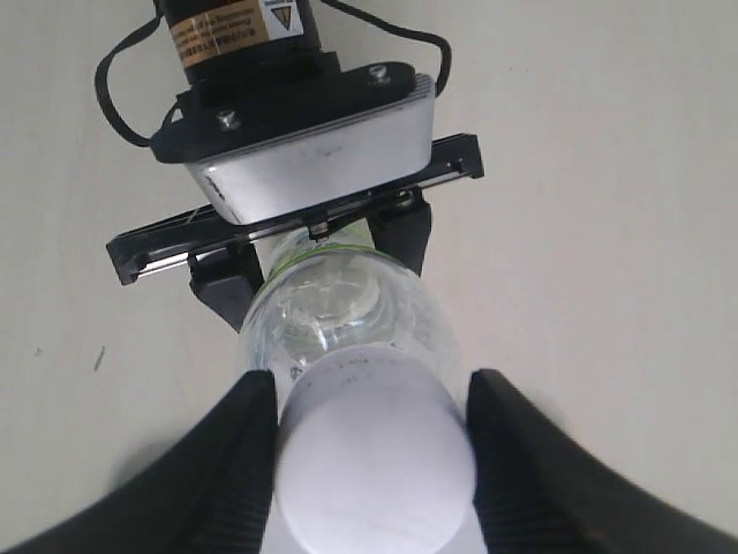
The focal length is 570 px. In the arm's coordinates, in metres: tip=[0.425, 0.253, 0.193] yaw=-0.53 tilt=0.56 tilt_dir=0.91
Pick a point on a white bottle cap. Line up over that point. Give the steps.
White bottle cap: at (374, 456)
Going straight down, the gripper lands at: (374, 414)
Offset right in the image ≈ -0.002 m
Offset up in the image ≈ -0.006 m
Image right, in the arm's axes = (cos(yaw), sin(yaw)) = (cos(-0.53), sin(-0.53)) = (0.863, -0.506)
Image up, in the arm's axes = (-sin(yaw), cos(yaw)) = (0.506, 0.863)
Move = offset right × image right + offset up × image up = -0.002 × (0.863, -0.506) + (-0.006) × (0.506, 0.863) = (-0.005, -0.004) m
New position = tip + move = (0.425, 0.253) + (-0.005, -0.004) = (0.420, 0.249) m
Length of the move = √((-0.005)² + (-0.004)²) = 0.006 m
Lined up before the move (within 0.02 m)? 0.006 < 0.02, so yes
